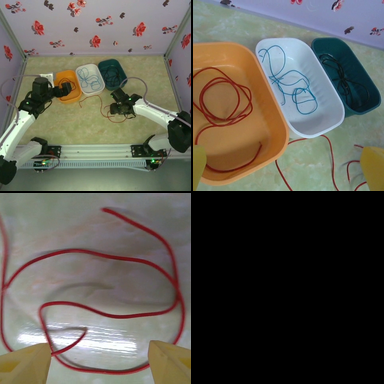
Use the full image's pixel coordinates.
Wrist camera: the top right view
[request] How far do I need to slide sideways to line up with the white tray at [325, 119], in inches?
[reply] It's 4.1 inches to the right.
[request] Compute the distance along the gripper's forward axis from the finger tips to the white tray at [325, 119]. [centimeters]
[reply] 24.3 centimeters from the fingertips.
